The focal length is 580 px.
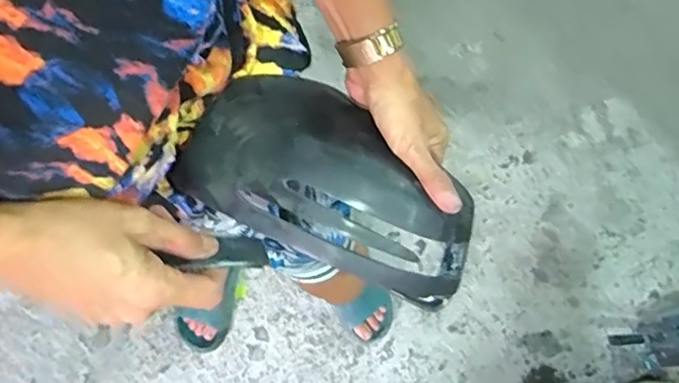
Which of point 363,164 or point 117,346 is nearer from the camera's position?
point 363,164

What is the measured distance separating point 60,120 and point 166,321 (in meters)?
1.006

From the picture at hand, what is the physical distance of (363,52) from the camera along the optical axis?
433mm

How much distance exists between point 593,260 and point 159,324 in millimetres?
949

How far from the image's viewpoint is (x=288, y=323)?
1229 mm

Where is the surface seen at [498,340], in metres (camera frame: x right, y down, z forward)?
(0.336, 0.316, 1.223)

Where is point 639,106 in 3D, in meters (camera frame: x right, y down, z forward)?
(0.713, -0.202, 1.376)

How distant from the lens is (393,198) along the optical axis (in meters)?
0.447

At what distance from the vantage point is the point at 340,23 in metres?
0.425

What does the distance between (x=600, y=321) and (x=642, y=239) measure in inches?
8.32

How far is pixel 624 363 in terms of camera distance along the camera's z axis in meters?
1.202

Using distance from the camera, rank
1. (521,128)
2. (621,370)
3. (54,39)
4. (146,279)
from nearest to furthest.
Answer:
(54,39) → (146,279) → (621,370) → (521,128)

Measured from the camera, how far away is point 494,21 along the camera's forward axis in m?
1.453

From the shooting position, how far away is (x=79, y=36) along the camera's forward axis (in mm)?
268

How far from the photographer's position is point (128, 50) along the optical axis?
29.0 cm

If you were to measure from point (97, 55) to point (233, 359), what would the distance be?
1.020 metres

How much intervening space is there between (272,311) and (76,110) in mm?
984

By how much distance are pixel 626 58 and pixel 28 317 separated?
1.474 m

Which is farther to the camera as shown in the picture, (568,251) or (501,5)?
(501,5)

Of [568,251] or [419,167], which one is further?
[568,251]

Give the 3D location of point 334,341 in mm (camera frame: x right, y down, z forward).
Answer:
(-10, 317, 1222)

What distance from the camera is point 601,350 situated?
3.980 feet

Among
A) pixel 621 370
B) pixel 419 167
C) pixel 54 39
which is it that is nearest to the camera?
pixel 54 39
